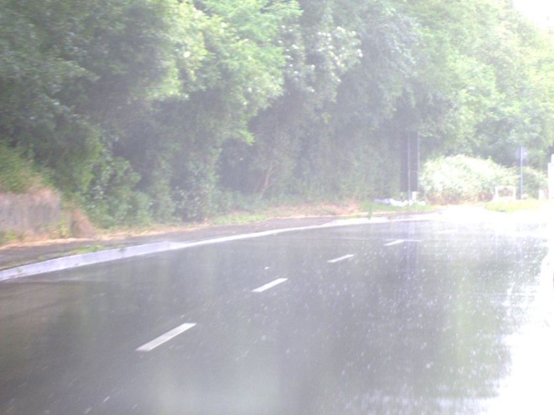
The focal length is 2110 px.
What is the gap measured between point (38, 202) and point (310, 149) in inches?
1123

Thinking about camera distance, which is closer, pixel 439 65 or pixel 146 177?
pixel 146 177

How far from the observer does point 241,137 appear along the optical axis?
56944 mm

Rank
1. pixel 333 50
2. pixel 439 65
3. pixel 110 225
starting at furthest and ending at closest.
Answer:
1. pixel 439 65
2. pixel 333 50
3. pixel 110 225

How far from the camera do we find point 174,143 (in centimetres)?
5331

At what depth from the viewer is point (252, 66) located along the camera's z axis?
169 ft

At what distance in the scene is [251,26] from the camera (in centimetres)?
5262

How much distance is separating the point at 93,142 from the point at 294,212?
19623 millimetres

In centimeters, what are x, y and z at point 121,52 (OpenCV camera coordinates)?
(-304, -300, 4118)

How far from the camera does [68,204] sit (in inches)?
1575

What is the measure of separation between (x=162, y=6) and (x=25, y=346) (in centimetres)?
824

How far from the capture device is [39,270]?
3011cm

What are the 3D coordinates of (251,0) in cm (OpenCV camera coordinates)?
(-65, -528, 5421)

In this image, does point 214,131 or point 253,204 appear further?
point 253,204

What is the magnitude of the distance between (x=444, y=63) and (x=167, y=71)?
29.3 m

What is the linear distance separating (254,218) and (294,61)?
5.10m

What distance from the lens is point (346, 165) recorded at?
70.8 meters

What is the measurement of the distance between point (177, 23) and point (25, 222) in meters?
6.77

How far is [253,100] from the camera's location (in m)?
54.1

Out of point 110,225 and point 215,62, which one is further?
point 215,62

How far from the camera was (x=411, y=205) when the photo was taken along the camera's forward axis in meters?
77.7

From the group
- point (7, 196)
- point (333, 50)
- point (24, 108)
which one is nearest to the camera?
point (7, 196)

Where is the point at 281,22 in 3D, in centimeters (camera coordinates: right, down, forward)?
(11, -461, 5295)
